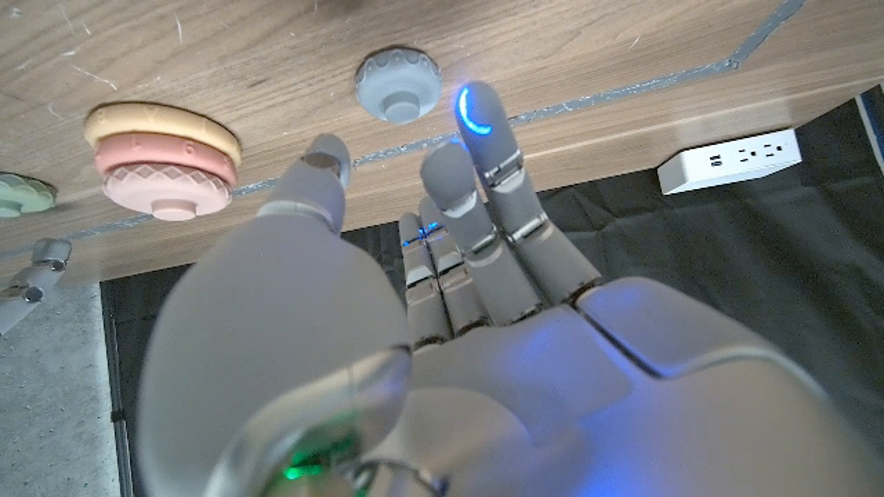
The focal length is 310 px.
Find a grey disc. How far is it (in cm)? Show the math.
Position in the image: (397, 84)
Edge pixels: (355, 84), (441, 84)
Apparent size = 441 - 355 = 86 px
True size: about 5.7 cm
Distance from the camera = focal length * true size / apparent size = 310 * 5.7 / 86 = 20.5 cm
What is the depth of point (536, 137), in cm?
33.8
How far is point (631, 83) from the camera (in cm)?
26.6
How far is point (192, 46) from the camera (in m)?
0.171
